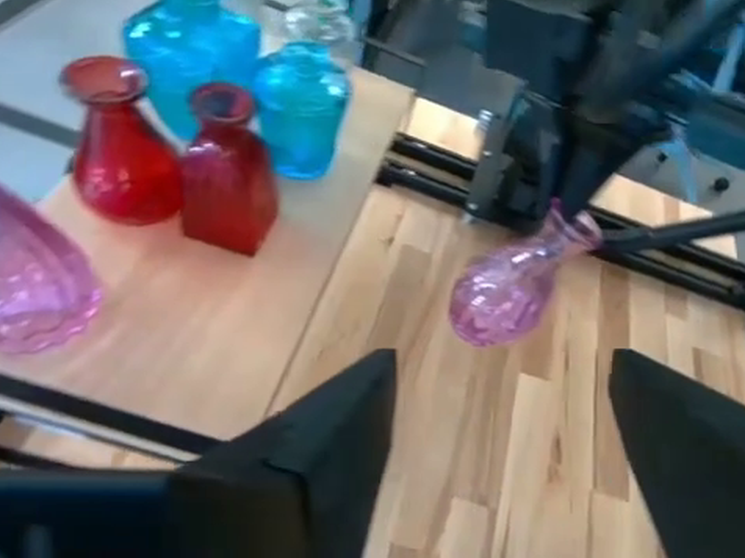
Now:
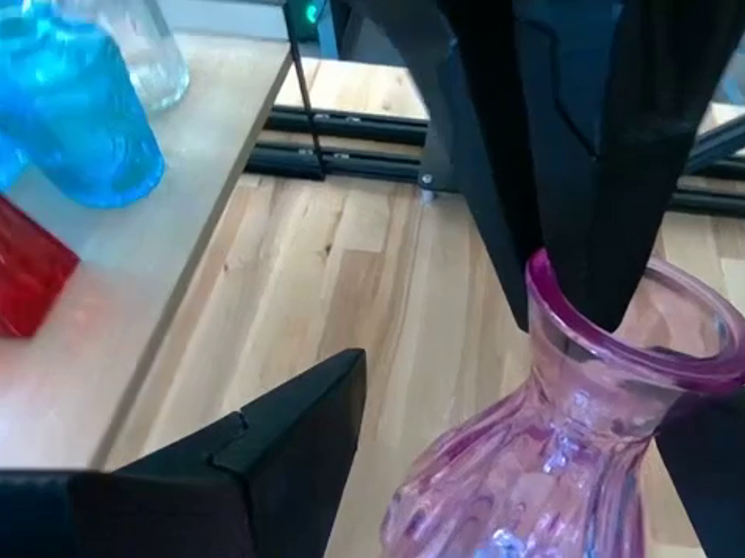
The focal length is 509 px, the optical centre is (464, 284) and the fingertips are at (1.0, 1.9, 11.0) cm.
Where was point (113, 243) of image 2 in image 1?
[301, 204]
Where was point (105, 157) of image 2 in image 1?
[313, 147]
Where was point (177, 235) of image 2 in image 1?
[342, 209]
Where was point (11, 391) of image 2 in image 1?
[243, 288]
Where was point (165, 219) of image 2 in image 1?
[331, 195]
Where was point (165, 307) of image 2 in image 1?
[337, 255]
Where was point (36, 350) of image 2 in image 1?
[257, 266]
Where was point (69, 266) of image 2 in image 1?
[276, 215]
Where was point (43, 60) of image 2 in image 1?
[311, 86]
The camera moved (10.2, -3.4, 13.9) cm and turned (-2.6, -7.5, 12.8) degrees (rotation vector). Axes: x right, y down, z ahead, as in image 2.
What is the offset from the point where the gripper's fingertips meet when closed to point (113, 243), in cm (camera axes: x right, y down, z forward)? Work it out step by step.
Match in image 1: (301, 204)
Lens distortion: small
Without the rotation = (301, 204) rotated by (2.6, 7.5, -12.8) degrees = (355, 213)
Disparity in x = 355 - 113 = 242 px
Pixels from centre = 355 - 464 = -109 px
Depth = (focal length · move right - pixels from centre · move ahead) / disparity = (509 · 10.2 - (-109) · 13.9) / 242 = (5191.8 - (-1515.1)) / 242 = 6706.9 / 242 = 27.7 cm
Right of the camera ≈ -19.4 cm
Down from the camera ≈ -2.3 cm
Offset = (right, down, depth) - fingertips = (-19.4, -2.3, 27.7) - (1.0, 1.9, 11.0) = (-20.4, -4.2, 16.7) cm
Is that point where the fingertips would close? no
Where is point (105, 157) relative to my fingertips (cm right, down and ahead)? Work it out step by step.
Match in image 1: (313, 147)
Lens distortion: small
Without the rotation = (313, 147) rotated by (2.6, 7.5, -12.8) degrees = (353, 156)
Disparity in x = 353 - 105 = 248 px
Pixels from centre = 353 - 464 = -111 px
Depth = (focal length · move right - pixels from centre · move ahead) / disparity = (509 · 10.2 - (-111) · 13.9) / 248 = (5191.8 - (-1542.9)) / 248 = 6734.7 / 248 = 27.2 cm
Right of the camera ≈ -19.5 cm
Down from the camera ≈ -6.9 cm
Offset = (right, down, depth) - fingertips = (-19.5, -6.9, 27.2) - (1.0, 1.9, 11.0) = (-20.5, -8.8, 16.2) cm
Is that point where the fingertips would close? no
